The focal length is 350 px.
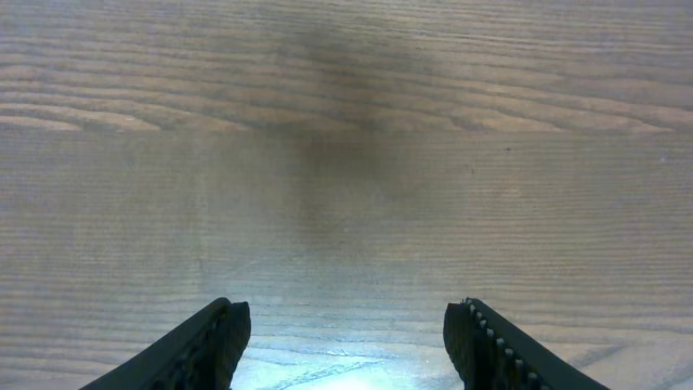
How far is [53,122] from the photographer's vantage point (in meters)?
0.273

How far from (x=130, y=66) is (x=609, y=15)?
17.25 inches

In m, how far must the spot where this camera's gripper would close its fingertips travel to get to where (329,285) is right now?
0.176

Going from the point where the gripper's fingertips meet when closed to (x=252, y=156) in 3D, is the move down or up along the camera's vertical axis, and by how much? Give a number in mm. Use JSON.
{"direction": "up", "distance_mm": 65}

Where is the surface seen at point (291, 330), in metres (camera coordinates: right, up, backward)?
(-0.042, -0.100, -0.259)

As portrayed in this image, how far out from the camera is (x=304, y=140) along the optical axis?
287mm

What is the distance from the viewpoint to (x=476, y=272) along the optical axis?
27.9 centimetres

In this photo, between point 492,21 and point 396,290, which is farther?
point 492,21

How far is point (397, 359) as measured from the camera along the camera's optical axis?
262 mm

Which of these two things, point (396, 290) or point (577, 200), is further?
point (577, 200)

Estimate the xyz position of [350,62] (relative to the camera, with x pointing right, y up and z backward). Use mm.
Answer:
(1, 115, -304)

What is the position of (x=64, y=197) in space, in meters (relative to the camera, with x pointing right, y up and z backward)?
(-0.216, -0.002, -0.263)

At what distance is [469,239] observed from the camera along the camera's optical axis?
0.928ft

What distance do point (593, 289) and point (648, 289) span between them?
0.048 m

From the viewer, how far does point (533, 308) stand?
277mm

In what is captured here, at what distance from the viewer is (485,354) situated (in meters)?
0.081

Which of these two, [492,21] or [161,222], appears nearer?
[161,222]

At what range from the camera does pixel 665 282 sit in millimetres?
290

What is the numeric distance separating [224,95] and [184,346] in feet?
0.841

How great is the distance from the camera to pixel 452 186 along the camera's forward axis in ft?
0.951

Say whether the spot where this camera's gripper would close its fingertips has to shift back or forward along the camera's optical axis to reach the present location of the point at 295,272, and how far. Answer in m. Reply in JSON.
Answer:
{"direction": "forward", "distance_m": 0.172}

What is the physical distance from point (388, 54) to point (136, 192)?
235 millimetres

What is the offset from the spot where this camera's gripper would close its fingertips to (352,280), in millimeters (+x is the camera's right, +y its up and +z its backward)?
(3, -31, -174)

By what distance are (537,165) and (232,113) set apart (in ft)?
0.854

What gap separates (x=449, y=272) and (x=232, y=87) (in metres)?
0.232
